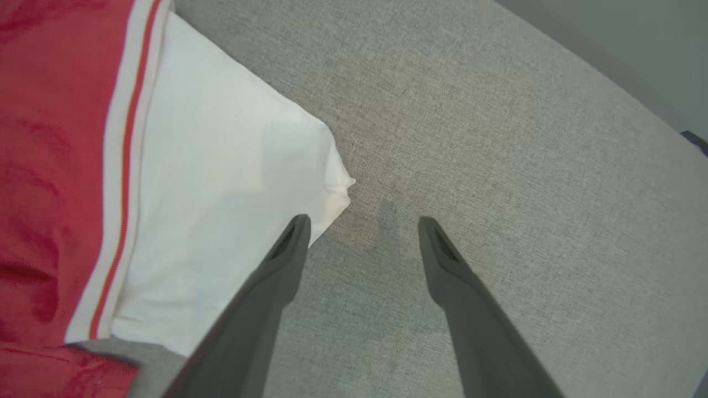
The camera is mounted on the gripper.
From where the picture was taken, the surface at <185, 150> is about 13 centimetres away.
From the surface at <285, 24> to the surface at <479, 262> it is 17 centimetres.
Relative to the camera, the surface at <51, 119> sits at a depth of 12 centimetres.
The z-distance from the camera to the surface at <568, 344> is 17 centimetres.
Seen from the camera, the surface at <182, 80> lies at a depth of 13 centimetres.
